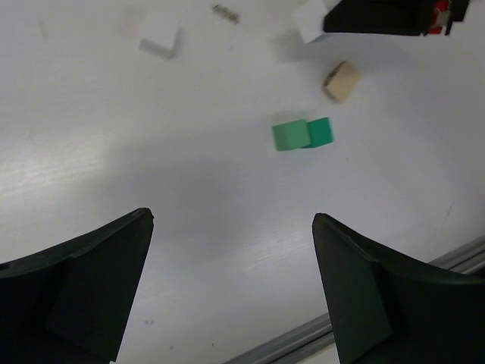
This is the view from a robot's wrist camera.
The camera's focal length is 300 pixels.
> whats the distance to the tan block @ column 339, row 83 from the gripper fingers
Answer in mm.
275 millimetres from the fingertips.
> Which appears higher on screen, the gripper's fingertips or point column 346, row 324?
In the image, the gripper's fingertips appear higher than point column 346, row 324.
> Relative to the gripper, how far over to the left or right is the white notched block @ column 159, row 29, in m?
Around 0.070 metres left.
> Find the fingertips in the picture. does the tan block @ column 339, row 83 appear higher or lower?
The tan block @ column 339, row 83 is higher in the picture.
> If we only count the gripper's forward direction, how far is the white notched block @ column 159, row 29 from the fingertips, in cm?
About 19.3 centimetres.
